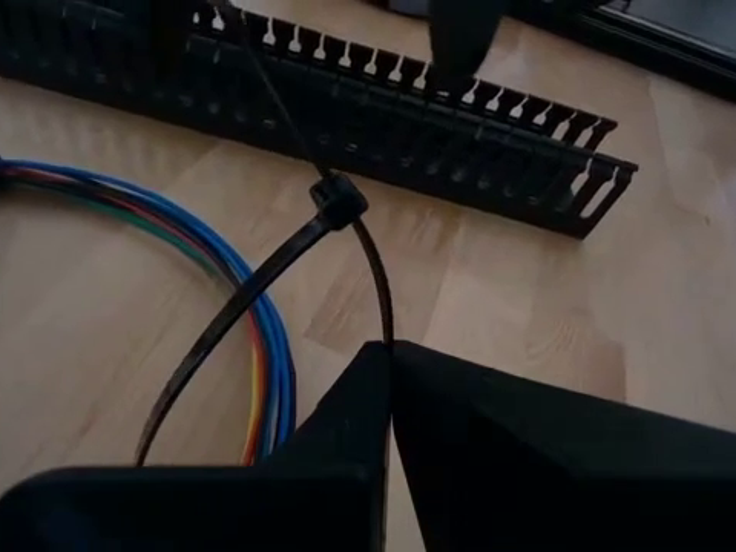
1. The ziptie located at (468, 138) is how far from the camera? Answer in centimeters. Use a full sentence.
Looking through the camera, the ziptie located at (468, 138) is about 24 cm away.
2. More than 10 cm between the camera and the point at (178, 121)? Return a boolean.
True
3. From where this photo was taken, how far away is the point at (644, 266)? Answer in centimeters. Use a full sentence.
The camera is separated from the point at (644, 266) by 27 cm.
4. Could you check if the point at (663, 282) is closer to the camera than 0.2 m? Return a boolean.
False
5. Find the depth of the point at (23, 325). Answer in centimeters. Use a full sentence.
In this image, the depth of the point at (23, 325) is roughly 16 cm.
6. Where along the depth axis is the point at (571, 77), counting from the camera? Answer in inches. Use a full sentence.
From where the picture was taken, the point at (571, 77) is about 17 in away.
